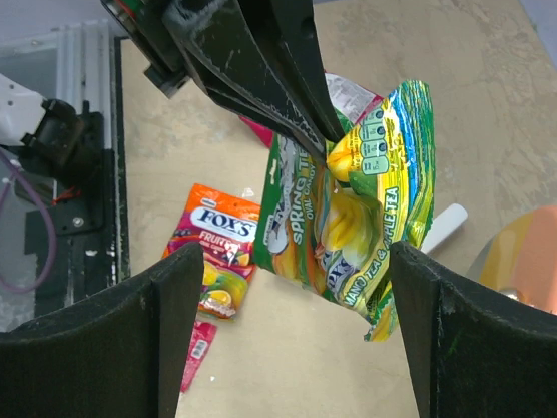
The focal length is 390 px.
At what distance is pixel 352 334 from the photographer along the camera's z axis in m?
0.502

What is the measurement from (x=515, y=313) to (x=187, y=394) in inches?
19.55

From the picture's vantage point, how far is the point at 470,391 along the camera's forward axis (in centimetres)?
7.8

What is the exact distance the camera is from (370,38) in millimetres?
662

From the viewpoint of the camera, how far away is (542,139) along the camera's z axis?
571 mm

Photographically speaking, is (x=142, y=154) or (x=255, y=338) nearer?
(x=255, y=338)

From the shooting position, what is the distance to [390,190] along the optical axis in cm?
17.8

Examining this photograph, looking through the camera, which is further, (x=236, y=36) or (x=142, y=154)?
(x=142, y=154)

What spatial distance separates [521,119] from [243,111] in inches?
21.76

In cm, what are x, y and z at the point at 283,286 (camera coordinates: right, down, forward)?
(0.7, 10.4, 53.2)

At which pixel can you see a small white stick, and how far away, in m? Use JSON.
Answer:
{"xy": [443, 228], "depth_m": 0.497}

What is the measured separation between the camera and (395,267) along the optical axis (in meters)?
0.139

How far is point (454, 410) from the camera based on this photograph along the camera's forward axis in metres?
0.087

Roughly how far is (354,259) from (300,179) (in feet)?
0.228

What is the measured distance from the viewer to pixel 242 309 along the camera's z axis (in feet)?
1.727

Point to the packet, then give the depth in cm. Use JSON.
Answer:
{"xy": [358, 206], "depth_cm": 20.0}

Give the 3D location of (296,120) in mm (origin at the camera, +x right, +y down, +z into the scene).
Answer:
(8, -41, 183)

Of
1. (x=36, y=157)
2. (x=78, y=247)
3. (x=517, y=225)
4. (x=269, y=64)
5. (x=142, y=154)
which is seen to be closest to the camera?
(x=269, y=64)

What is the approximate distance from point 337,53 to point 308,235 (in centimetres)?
50.3
